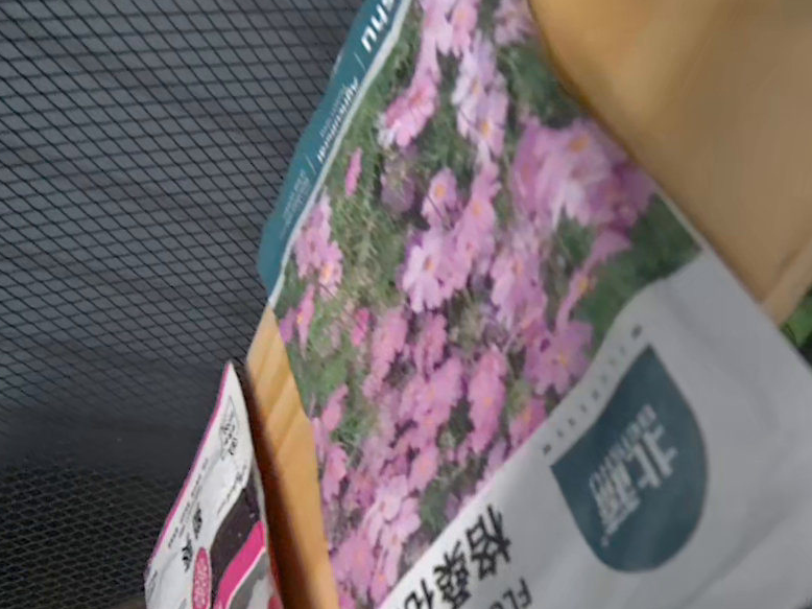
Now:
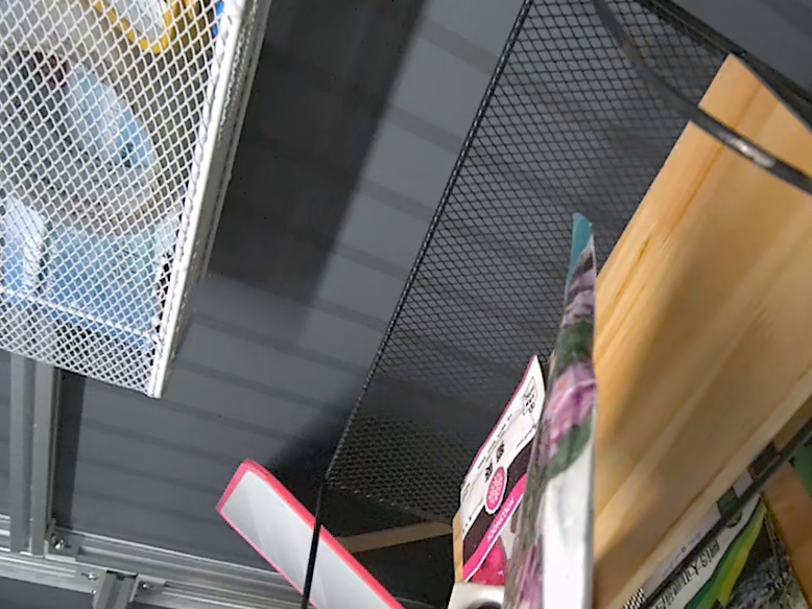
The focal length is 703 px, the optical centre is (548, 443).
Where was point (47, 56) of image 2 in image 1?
out of view
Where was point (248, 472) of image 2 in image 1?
out of view
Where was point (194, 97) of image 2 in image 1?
out of view
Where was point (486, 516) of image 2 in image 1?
out of view
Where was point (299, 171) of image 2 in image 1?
out of view
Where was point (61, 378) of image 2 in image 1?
out of view
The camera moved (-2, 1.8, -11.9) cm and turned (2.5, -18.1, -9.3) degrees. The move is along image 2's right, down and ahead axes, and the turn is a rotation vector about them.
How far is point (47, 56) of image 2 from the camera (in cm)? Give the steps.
In image 1: out of view, so can't triangulate
Depth ~ 31.9 cm
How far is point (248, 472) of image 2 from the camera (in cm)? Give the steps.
In image 1: out of view, so can't triangulate
Depth ~ 50.4 cm
